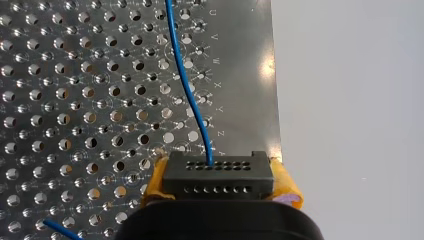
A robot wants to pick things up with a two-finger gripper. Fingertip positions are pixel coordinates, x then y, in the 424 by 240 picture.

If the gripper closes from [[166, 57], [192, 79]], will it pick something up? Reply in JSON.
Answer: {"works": false, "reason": "finger_hits_object"}

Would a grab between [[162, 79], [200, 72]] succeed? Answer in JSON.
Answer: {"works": true}

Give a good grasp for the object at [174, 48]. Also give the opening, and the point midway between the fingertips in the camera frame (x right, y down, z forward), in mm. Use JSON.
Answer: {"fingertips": [[163, 71], [196, 65]], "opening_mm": 27, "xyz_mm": [-27, -48, 241]}

